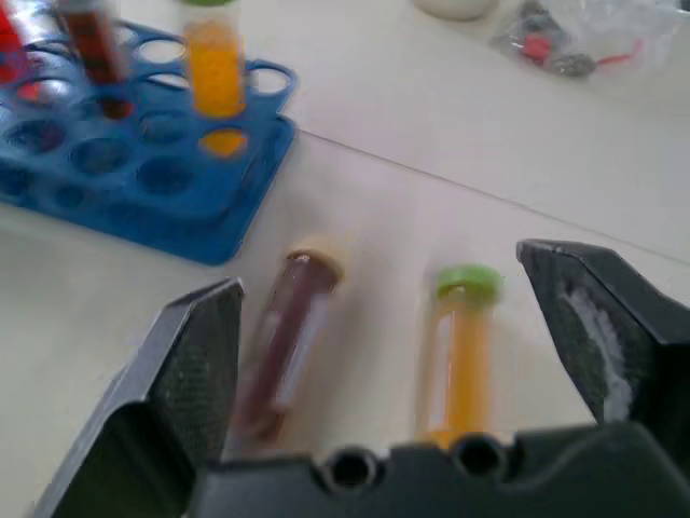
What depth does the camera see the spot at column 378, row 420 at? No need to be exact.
200 millimeters

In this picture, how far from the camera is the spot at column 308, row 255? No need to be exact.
221 millimeters

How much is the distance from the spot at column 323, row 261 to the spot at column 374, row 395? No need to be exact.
71 millimeters

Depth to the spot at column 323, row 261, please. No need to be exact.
223 millimeters

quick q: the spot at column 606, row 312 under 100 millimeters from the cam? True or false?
true

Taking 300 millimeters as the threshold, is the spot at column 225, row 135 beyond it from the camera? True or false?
false

